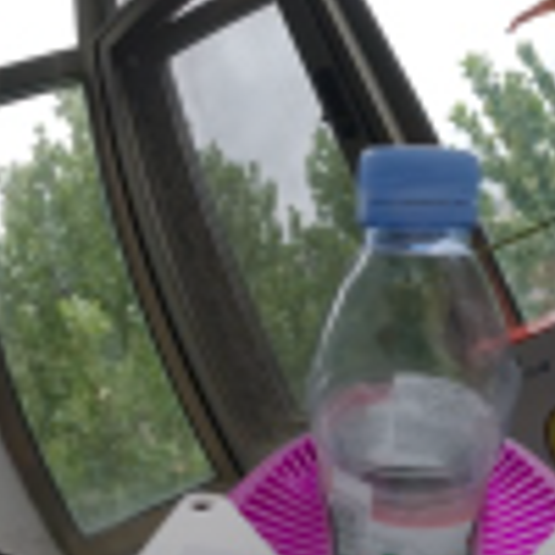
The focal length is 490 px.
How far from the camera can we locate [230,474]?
3.119 feet

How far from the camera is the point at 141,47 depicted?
1.040 meters

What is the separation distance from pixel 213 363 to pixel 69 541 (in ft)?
1.800

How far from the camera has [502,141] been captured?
27.50 inches

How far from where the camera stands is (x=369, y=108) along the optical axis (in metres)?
0.682

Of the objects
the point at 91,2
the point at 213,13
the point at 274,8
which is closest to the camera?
the point at 274,8

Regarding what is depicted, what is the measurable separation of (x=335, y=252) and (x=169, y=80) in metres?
0.544

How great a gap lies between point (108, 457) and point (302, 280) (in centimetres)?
58.9

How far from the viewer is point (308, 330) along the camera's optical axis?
34.10 inches

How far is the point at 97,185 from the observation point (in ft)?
3.631

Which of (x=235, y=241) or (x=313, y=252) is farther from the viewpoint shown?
(x=235, y=241)

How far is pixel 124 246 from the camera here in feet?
3.377

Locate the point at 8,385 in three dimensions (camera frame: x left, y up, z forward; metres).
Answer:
(0.610, -0.239, 0.916)

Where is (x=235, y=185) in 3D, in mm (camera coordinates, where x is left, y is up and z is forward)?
(83, 171, 913)

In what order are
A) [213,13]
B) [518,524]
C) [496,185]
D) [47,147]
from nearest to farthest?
[518,524]
[496,185]
[213,13]
[47,147]

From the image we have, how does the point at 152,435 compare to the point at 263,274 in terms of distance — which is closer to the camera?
the point at 263,274

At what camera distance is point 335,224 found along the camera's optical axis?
2.651ft

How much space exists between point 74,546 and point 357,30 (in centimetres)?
118.3

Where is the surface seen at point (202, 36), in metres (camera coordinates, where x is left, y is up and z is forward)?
(0.183, 0.494, 0.928)

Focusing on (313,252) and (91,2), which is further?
(91,2)

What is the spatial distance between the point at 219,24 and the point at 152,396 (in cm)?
79.2

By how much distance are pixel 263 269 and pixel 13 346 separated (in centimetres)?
60.3

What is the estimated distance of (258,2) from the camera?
84.6 cm
